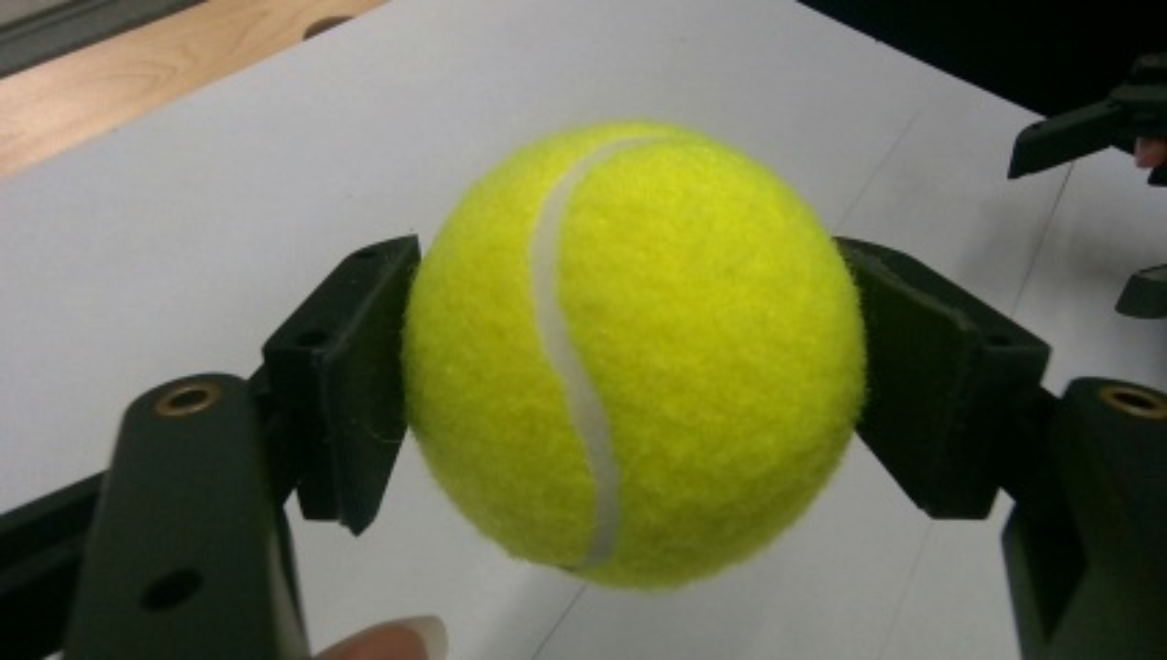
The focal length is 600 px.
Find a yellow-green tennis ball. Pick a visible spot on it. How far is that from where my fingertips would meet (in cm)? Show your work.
Where the fingertips would meet: at (609, 304), depth ≈ 10.8 cm
Yellow-green tennis ball: at (634, 325), depth ≈ 7.1 cm
Ahead = object depth - fingertip depth = 7.1 - 10.8 = -3.7 cm
Right of the fingertips ≈ 0.1 cm
Down from the fingertips ≈ 0.4 cm
Distance = sqrt(ahead^2 + right^2 + down^2) = sqrt((-3.7)^2 + 0.1^2 + 0.4^2) = 3.7 cm
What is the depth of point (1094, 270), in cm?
32.3
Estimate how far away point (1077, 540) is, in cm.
6.8
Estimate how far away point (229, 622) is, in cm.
4.7
